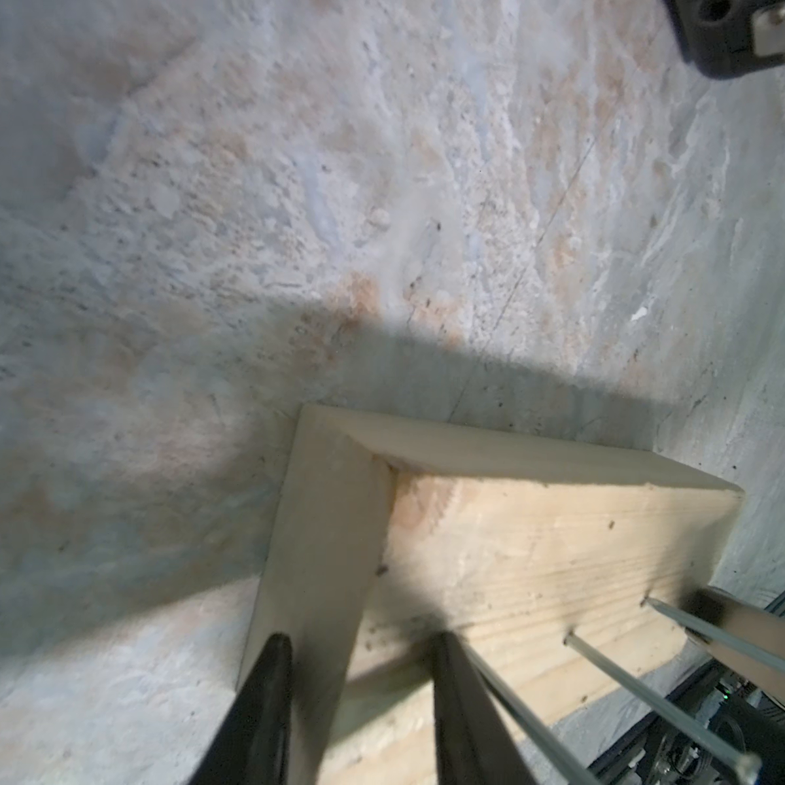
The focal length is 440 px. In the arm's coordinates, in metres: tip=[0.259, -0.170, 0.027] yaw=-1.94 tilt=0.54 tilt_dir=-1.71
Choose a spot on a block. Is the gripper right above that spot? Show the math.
Block: at (505, 538)
Spot straight below the gripper: (361, 649)
Gap right in the image ≈ 0.028 m
Gap up in the image ≈ 0.024 m
Image right, in the arm's axes = (cos(yaw), sin(yaw)) = (cos(-1.94), sin(-1.94)) = (-0.361, -0.933)
Image up, in the arm's axes = (-sin(yaw), cos(yaw)) = (0.933, -0.361)
Move = gap right · image right + gap up · image up = 0.028 · (-0.361, -0.933) + 0.024 · (0.933, -0.361) = (0.012, -0.035) m
Target = tip + move = (0.259, -0.170) + (0.012, -0.035) = (0.271, -0.205) m
Distance to move = √(0.012² + (-0.035)²) = 0.037 m
Lined up (within 0.02 m)? 0.037 ≥ 0.02, so no
